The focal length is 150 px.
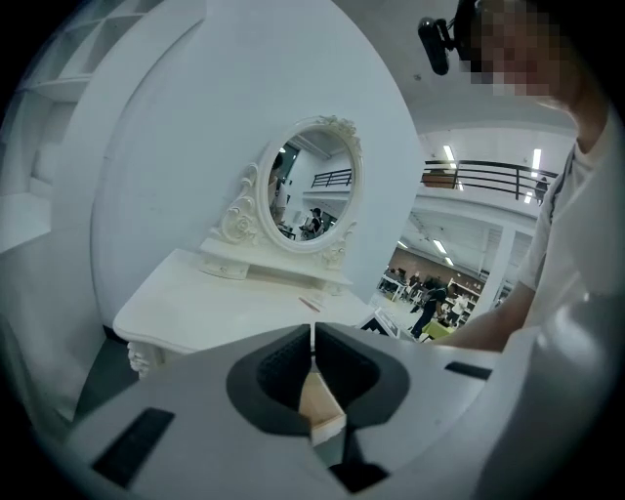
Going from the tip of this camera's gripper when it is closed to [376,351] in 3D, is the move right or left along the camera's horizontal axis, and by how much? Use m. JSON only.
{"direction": "right", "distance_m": 0.026}

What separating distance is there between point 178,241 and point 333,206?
30.37 inches

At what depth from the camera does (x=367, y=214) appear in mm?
873

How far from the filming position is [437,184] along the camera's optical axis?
2.401m

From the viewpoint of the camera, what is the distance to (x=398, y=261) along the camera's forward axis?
514.3 cm

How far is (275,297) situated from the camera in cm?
52.2

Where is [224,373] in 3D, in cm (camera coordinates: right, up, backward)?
(-3.6, -5.1, -4.6)

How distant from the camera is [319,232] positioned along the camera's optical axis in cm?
78.9

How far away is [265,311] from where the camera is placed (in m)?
0.421

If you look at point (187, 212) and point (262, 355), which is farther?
point (187, 212)

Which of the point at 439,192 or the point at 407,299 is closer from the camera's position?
the point at 439,192

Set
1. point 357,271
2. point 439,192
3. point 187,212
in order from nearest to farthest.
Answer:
point 187,212 < point 357,271 < point 439,192

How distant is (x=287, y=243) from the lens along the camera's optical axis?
2.223 ft

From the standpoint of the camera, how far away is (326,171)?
70.8cm

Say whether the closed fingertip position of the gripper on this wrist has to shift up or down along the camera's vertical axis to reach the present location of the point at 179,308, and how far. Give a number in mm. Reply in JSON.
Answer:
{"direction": "down", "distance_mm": 81}

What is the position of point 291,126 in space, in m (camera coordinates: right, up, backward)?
(-0.078, 0.538, -0.523)

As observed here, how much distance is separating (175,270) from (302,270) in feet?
1.622

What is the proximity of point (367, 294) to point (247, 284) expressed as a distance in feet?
3.270

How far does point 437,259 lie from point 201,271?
19.961ft

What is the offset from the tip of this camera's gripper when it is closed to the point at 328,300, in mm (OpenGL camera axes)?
(82, -179, -569)

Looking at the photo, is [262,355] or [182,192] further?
[182,192]

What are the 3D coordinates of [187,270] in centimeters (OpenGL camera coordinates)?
(-41.0, -6.6, -41.5)

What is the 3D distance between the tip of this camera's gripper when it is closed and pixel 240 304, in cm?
37.5

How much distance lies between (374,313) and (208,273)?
0.522 metres

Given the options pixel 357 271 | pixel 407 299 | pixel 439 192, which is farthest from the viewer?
pixel 407 299

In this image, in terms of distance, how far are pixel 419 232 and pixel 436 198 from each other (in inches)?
70.21

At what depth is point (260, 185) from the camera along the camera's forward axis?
542mm
